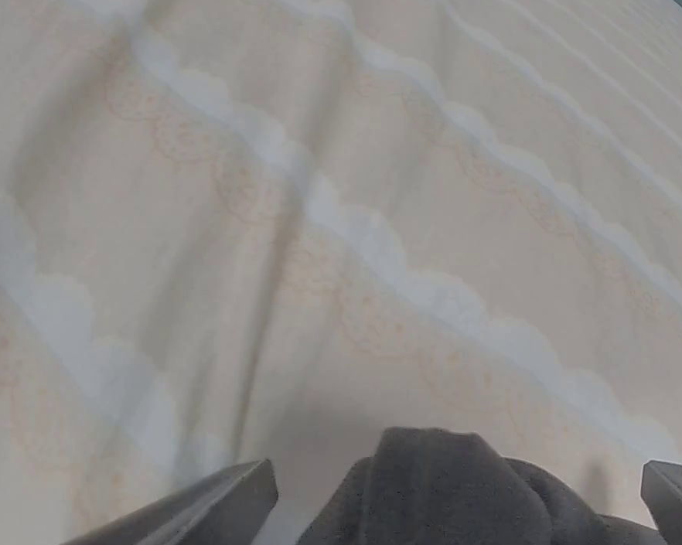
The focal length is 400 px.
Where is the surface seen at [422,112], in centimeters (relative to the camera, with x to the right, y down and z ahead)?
(3.0, -6.4, 15.1)

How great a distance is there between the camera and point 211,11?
15.6 cm

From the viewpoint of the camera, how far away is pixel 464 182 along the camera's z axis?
138 mm

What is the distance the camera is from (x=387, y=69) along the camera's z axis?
0.524ft

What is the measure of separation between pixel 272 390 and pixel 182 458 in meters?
0.025

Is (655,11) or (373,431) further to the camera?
(655,11)

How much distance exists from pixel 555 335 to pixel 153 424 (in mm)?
113

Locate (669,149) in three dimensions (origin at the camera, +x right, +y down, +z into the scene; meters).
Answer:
(0.209, -0.085, 0.199)

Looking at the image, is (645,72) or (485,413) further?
(645,72)

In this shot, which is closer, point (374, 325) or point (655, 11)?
point (374, 325)

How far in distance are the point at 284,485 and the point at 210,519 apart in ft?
0.063

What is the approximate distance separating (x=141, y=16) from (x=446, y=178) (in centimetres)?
13.7

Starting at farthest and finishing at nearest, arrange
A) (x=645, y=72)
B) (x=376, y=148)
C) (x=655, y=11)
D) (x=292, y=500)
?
(x=655, y=11)
(x=645, y=72)
(x=376, y=148)
(x=292, y=500)

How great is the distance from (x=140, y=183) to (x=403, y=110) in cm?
9.6

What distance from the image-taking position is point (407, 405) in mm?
97

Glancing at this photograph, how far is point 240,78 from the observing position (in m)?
0.139

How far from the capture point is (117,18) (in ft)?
0.452

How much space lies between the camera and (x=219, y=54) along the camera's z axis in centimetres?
14.3

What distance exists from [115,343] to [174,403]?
0.064ft

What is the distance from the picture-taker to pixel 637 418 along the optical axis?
0.104 metres

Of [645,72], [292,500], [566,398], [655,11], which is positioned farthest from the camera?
[655,11]

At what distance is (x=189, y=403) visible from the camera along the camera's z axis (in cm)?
8.8

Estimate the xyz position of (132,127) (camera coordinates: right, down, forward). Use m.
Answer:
(-0.067, -0.044, 0.121)
